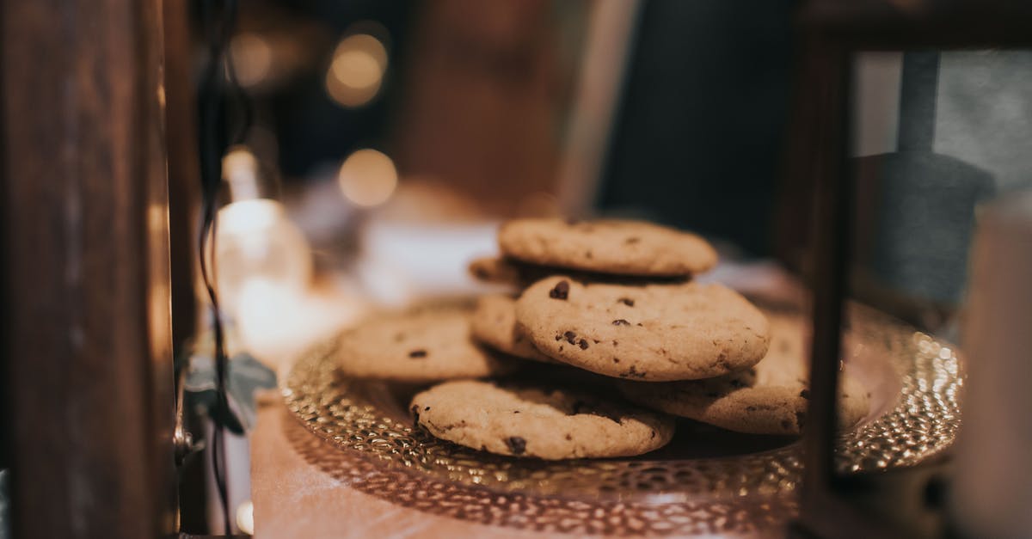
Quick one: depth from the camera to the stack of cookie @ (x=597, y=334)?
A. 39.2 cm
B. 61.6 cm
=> A.
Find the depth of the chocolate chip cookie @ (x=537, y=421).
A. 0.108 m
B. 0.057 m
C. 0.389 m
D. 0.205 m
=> C.
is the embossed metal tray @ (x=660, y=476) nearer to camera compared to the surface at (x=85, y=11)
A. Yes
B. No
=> B.
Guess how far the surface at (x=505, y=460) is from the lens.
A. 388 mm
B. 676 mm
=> A.
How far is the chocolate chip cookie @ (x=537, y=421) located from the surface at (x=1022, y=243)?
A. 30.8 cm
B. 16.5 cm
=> B.
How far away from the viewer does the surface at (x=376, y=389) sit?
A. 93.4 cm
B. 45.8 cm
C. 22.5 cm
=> B.
